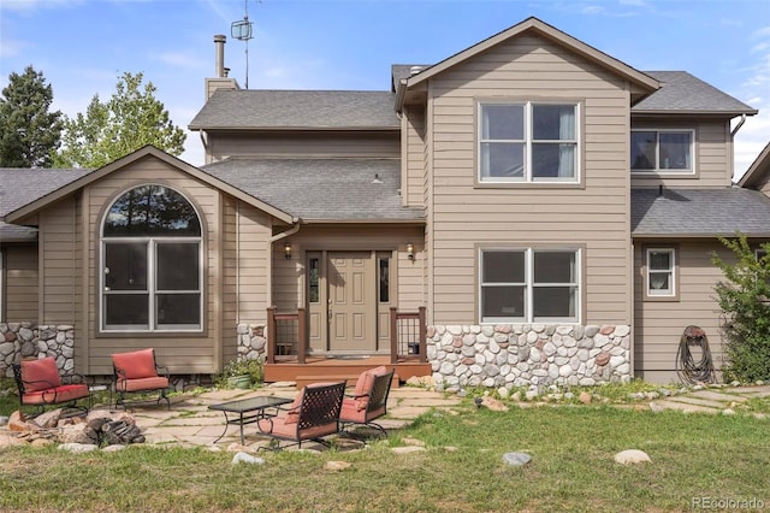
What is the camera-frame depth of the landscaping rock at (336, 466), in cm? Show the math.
Edges: (324, 465), (351, 466)
True span parallel to the image plane ~ 25.7 cm
Span in the image = sqrt((351 - 324)**2 + (466 - 465)**2) = 27 px
Focal length ~ 690 px
Distance = focal length * true span / span in the image = 690 * 25.7 / 27 = 656.8 cm
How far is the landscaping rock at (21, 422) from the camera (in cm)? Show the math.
Edges: (7, 427), (34, 427)
True span parallel to the image plane ~ 33.2 cm
Span in the image = 34 - 7 = 27 px
Distance = focal length * true span / span in the image = 690 * 33.2 / 27 = 848.4 cm
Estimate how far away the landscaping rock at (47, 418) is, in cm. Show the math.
Edges: (32, 420), (62, 411)
True span parallel to the image plane ~ 37.9 cm
Span in the image = sqrt((62 - 32)**2 + (420 - 411)**2) = 31 px
Distance = focal length * true span / span in the image = 690 * 37.9 / 31 = 843.6 cm
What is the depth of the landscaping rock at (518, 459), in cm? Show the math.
Edges: (501, 458), (531, 458)
True span parallel to the image plane ~ 29.5 cm
Span in the image = 531 - 501 = 30 px
Distance = focal length * true span / span in the image = 690 * 29.5 / 30 = 678.5 cm
